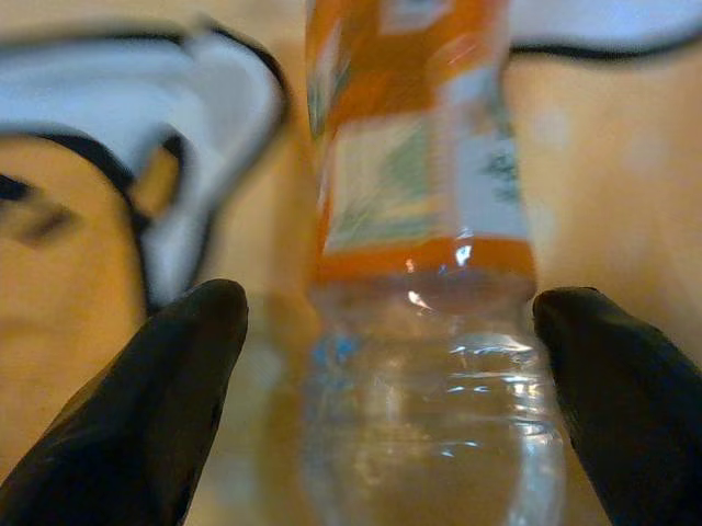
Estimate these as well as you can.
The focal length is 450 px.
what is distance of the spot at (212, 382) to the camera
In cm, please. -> 8.1 centimeters
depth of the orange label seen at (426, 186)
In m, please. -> 0.085 meters
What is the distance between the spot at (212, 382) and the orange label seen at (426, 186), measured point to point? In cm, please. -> 5.4 centimeters
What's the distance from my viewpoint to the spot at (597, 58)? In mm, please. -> 133 millimeters
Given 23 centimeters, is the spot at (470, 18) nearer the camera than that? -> yes
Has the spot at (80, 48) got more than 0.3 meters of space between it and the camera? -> no
